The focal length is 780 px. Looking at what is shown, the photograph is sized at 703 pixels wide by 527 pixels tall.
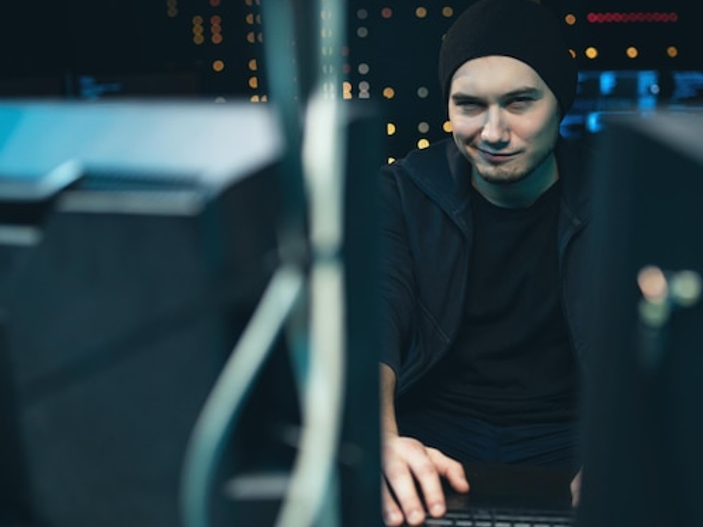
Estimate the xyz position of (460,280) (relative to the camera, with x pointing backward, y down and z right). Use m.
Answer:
(-1.52, 0.03, 0.21)

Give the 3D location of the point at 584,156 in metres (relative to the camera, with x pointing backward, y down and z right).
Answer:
(-1.61, -0.22, 0.48)

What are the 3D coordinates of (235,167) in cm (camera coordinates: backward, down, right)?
(-37, -5, -6)

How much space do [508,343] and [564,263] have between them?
0.62ft

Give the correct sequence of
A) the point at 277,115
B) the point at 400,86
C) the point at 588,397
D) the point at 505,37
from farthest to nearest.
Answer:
the point at 400,86
the point at 505,37
the point at 588,397
the point at 277,115

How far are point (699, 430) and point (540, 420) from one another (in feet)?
3.70

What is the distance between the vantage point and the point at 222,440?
342 mm

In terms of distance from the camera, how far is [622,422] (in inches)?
16.5

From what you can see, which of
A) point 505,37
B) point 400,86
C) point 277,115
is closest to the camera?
point 277,115

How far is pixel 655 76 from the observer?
2.28 metres

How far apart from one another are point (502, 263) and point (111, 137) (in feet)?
3.94

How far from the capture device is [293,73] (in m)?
0.36

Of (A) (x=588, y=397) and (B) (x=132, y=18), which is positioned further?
(B) (x=132, y=18)

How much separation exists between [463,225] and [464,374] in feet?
0.97

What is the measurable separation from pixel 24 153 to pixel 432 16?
1780 mm

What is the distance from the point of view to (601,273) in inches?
17.0

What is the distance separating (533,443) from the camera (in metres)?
1.45

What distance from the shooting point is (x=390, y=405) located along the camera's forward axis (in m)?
1.26

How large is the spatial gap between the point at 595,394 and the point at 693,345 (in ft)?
0.23

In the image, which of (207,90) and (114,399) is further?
(207,90)

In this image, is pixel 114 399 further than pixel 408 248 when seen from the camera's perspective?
No

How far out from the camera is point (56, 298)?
394 mm

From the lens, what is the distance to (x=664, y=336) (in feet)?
1.29
